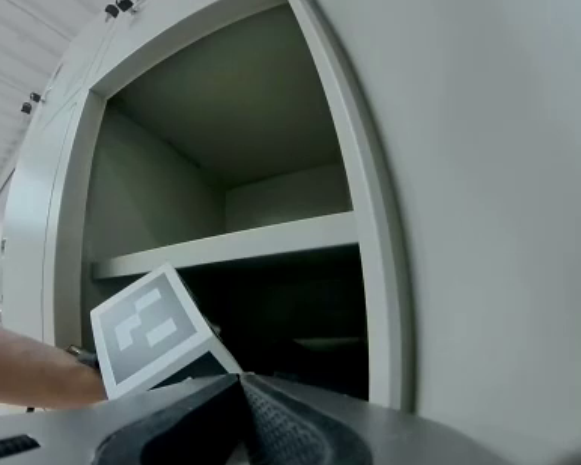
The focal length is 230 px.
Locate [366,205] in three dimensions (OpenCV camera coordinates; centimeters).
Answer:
(2.9, -1.1, 8.9)

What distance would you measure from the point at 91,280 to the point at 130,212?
4.44 inches

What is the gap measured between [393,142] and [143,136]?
1.190 ft

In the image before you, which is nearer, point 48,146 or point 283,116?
point 48,146

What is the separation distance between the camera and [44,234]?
0.496ft

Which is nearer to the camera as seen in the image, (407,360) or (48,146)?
(407,360)

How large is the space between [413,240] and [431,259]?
0.011m

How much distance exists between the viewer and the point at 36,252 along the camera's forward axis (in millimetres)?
150

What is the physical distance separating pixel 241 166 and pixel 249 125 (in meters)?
0.135

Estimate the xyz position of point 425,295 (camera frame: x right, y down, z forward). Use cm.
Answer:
(5.0, 2.2, 7.8)

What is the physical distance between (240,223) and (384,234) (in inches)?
19.56

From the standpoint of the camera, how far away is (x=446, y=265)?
0.070 m

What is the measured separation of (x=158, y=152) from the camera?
0.340m

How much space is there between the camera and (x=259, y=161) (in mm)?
488

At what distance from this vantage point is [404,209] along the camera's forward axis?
3.58 inches

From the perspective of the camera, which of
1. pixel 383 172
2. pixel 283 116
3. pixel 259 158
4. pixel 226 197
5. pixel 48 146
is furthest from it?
pixel 226 197

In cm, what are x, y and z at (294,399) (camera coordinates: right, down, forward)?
(0.4, 6.4, 7.5)

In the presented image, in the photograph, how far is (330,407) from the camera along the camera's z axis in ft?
0.233

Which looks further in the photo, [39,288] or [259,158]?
[259,158]

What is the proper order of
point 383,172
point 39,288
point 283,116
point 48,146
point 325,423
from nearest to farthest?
point 325,423 < point 383,172 < point 39,288 < point 48,146 < point 283,116

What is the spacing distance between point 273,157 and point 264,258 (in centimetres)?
36.0

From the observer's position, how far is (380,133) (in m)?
0.102

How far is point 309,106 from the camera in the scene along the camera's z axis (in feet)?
1.147
